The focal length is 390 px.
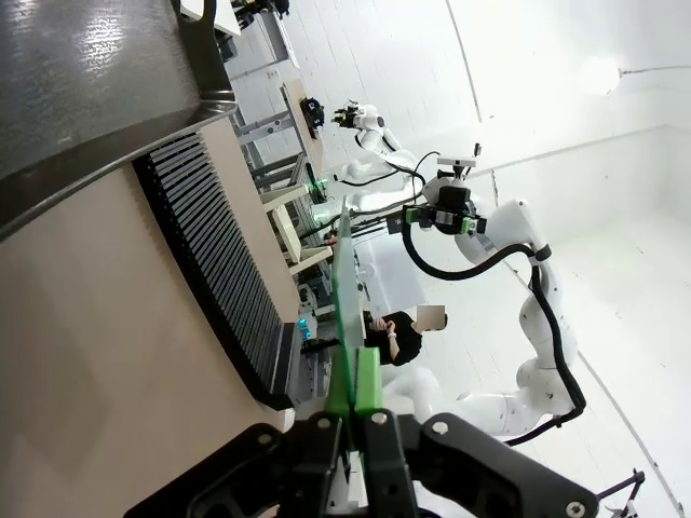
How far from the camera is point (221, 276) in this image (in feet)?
1.563

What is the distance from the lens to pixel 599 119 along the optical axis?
3872 mm

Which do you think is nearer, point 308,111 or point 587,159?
point 308,111

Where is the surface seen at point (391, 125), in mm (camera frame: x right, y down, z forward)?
(488, -1467, 3931)

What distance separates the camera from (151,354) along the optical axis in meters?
0.318

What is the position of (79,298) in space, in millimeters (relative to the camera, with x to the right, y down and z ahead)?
(-199, 25, 245)

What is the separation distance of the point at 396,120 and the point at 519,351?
8.712 feet

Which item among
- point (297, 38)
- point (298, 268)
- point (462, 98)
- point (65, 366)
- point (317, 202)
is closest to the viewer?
point (65, 366)

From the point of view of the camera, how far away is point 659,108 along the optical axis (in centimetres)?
373.1

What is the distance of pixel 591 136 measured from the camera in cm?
398.7

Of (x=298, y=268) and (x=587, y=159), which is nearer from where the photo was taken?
(x=298, y=268)

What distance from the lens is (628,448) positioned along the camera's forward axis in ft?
7.284

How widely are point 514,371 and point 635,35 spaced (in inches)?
170.79

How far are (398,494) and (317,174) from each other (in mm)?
2374

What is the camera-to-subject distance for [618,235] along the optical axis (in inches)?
173.90

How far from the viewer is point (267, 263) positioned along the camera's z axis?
2.371 feet

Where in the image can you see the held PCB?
(344, 302)

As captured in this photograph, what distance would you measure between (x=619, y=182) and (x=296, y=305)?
17.297 feet
